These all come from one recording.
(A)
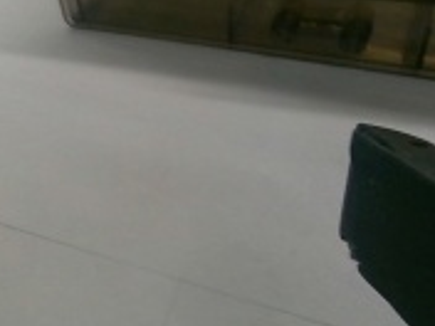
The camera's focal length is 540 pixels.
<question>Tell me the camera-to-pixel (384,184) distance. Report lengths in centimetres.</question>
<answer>9.4</answer>
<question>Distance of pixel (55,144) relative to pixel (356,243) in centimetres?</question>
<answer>13.1</answer>
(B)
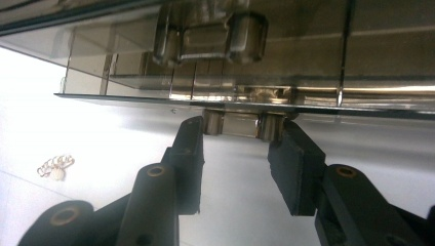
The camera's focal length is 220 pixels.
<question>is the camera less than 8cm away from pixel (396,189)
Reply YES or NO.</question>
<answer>NO</answer>
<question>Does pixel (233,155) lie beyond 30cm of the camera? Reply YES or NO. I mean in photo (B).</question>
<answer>NO</answer>
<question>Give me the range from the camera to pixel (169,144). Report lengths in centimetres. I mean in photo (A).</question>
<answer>19.8</answer>
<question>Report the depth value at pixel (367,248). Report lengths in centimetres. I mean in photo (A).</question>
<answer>9.9</answer>
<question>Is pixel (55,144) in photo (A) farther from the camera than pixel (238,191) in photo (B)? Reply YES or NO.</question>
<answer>YES</answer>
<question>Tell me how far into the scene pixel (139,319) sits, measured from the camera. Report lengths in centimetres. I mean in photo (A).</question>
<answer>15.4</answer>
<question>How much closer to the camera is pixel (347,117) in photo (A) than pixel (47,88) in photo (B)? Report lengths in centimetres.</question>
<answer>5.7</answer>
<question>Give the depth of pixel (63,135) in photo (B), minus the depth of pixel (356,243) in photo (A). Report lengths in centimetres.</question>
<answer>13.8</answer>
